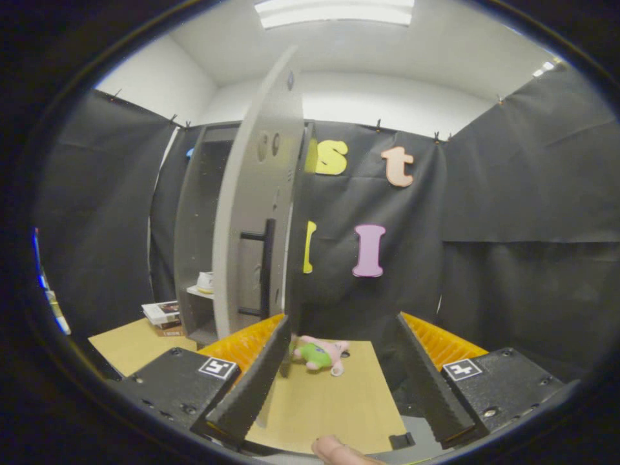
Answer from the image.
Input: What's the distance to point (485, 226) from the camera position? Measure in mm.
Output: ~631 millimetres
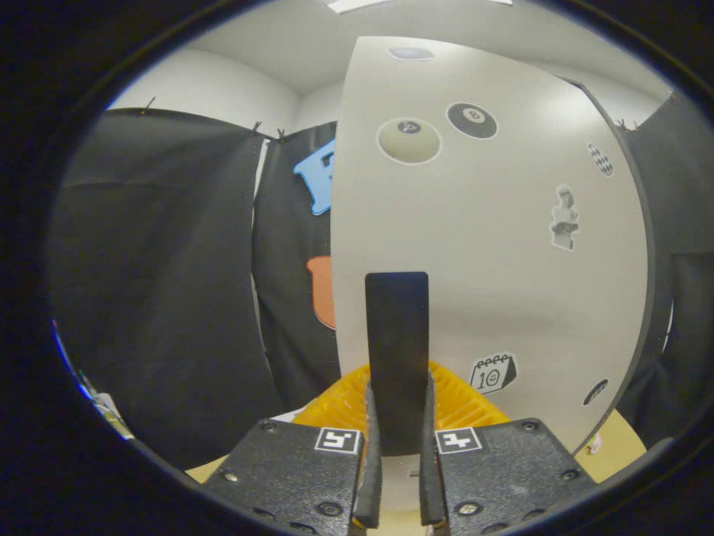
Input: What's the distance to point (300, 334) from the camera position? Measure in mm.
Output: ~956 millimetres
